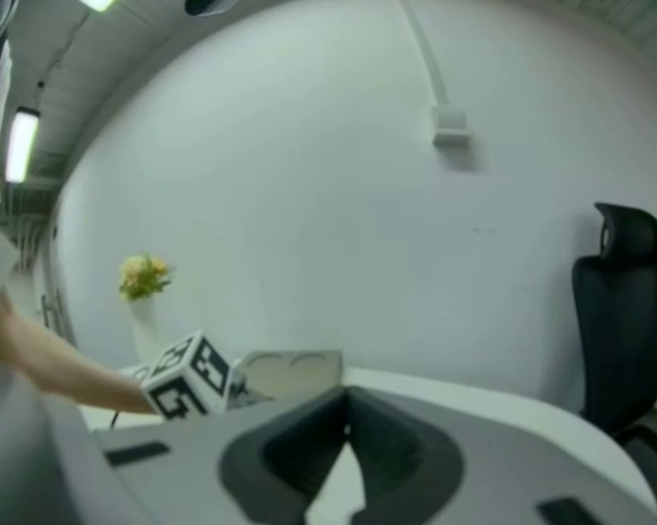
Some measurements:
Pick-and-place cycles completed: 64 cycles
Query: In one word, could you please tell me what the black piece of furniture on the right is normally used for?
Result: Sitting
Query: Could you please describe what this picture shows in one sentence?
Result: A wide-angle view past a grey and black gripper shows a white table with a black-and-white patterned cube, a box and a vase of yellow flowers, with a person's arm on the left, a black office chair on the right and a white wall behind.
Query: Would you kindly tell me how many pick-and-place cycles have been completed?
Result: 64 cycles
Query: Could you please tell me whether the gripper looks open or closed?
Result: It looks closed.
Query: Roughly how far is the plain white wall at (x=315, y=153) from the point at (x=209, y=367) in the actual scene?
Result: 51.3 centimeters
Query: How far away from the viewer does the point at (x=313, y=204) sit?
Result: 50.6 centimeters
Query: As seen in the photo, which lies farther from the camera: the point at (x=209, y=367) or the point at (x=494, y=306)?
Result: The point at (x=494, y=306)
